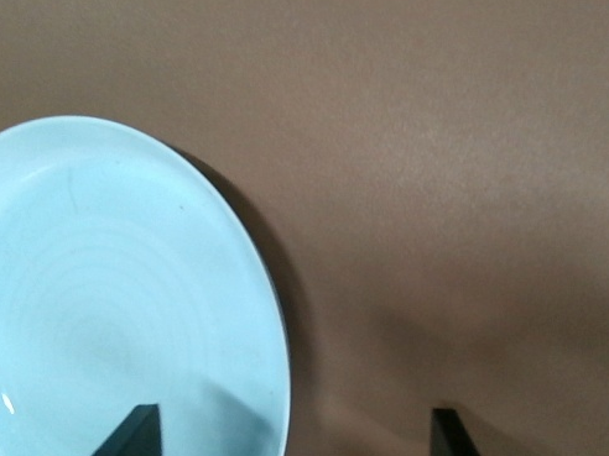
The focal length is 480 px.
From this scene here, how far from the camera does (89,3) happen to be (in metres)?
0.197

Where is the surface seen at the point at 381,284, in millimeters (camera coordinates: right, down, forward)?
(25, 18, 153)

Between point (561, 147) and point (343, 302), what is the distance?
0.081m

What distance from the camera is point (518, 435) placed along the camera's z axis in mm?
138

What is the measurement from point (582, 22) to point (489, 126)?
0.037m

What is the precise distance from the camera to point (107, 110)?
0.194m

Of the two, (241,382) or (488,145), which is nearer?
(488,145)

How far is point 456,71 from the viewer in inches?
5.73

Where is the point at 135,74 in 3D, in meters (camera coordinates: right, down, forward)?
(-0.064, -0.058, 0.189)

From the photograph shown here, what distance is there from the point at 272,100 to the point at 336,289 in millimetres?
68

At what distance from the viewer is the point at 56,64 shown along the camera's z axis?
0.203m

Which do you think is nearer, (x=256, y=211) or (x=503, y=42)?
(x=503, y=42)

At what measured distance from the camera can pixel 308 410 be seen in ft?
0.531

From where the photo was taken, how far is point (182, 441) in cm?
17.8

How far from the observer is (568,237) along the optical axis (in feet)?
0.438

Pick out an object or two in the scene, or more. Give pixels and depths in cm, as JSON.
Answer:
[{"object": "plate", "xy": [95, 321], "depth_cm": 19.3}]

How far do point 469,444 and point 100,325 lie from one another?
0.472ft

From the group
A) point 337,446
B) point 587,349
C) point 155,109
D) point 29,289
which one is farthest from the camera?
point 29,289
